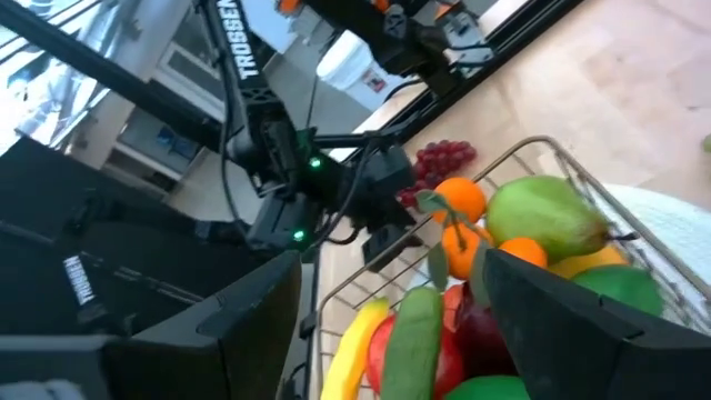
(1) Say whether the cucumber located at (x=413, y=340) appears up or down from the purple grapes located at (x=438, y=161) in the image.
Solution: Down.
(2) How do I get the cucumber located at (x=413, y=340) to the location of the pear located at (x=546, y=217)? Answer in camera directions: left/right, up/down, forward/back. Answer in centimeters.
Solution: Right by 9.4 centimeters, then up by 7.7 centimeters, then forward by 2.0 centimeters.
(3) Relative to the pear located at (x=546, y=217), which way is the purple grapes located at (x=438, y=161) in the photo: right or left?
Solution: Left.
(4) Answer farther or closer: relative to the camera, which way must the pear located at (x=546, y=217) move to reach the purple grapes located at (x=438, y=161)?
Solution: Farther.
